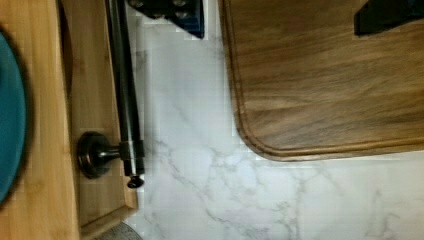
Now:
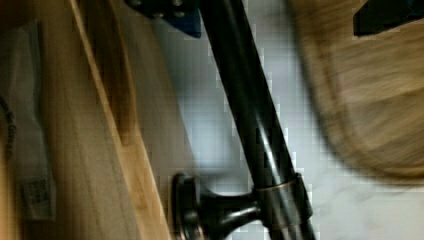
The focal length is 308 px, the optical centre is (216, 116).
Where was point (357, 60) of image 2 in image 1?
[257, 86]
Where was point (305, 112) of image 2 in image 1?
[229, 112]
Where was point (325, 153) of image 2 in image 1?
[237, 137]
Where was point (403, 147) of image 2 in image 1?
[276, 138]
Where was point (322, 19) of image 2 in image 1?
[241, 61]
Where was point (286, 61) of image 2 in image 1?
[222, 82]
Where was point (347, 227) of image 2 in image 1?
[244, 181]
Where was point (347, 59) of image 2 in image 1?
[251, 85]
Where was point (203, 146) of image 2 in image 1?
[171, 125]
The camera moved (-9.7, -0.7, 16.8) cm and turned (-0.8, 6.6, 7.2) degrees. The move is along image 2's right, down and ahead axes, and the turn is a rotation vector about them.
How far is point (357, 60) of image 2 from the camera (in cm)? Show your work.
In image 1: (257, 86)
Lens distortion: small
Corrected for the turn = (257, 86) rotated by (0.8, -6.6, -7.2) degrees = (217, 79)
Parallax in x = 217 - 357 = -140 px
Pixels from centre = 217 - 216 = 1 px
Depth = (focal length × move right - pixels from centre × move ahead) / parallax = (308 × (-9.7) - 1 × 16.8) / (-140) = (-2987.6 - 16.8) / (-140) = -3004.4 / (-140) = 21.5 cm
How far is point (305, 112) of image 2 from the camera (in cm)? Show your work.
In image 1: (229, 112)
Lens distortion: small
Corrected for the turn = (229, 112) rotated by (0.8, -6.6, -7.2) degrees = (193, 108)
Parallax in x = 193 - 305 = -112 px
Pixels from centre = 193 - 216 = -23 px
Depth = (focal length × move right - pixels from centre × move ahead) / parallax = (308 × (-9.7) - (-23) × 16.8) / (-112) = (-2987.6 - (-386.4)) / (-112) = -2601.2 / (-112) = 23.2 cm
